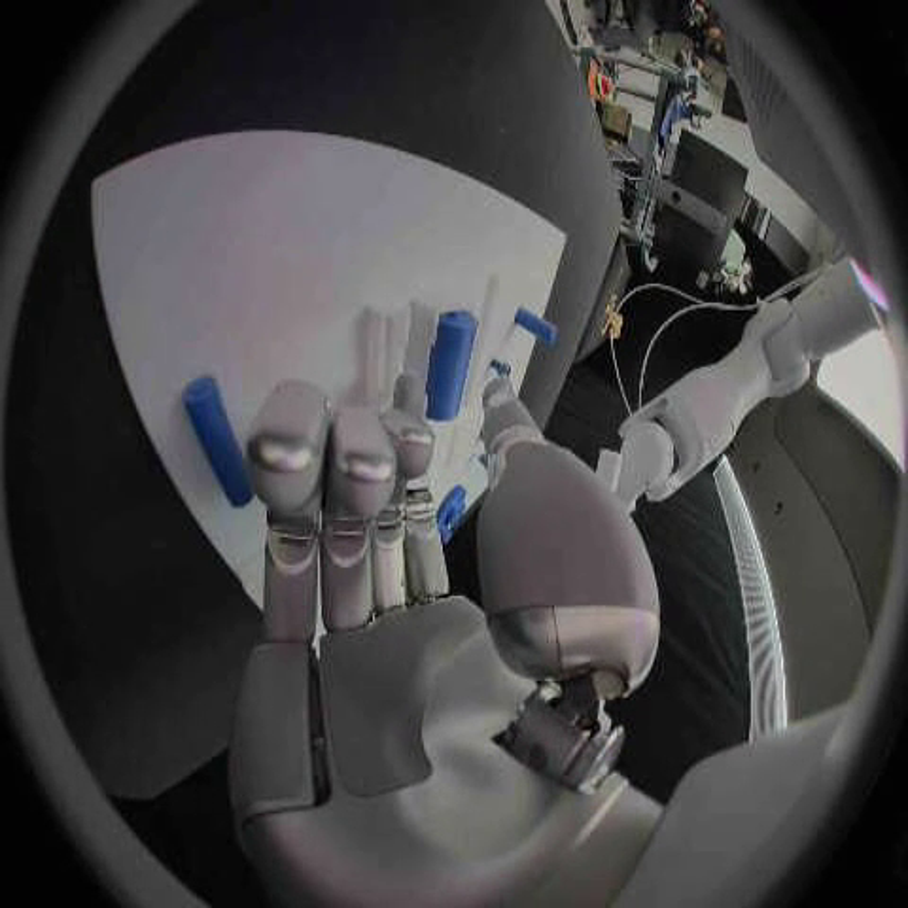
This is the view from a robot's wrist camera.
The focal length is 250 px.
Please estimate how far the cylinder at (453, 364) lies from the board at (248, 244). I need it in m.
Answer: 0.117 meters
Can I get the width of the cylinder at (453, 364) in m?
Answer: 0.024 meters
From where the camera stands, is the board at (248, 244) or the cylinder at (453, 364) closer?
Answer: the board
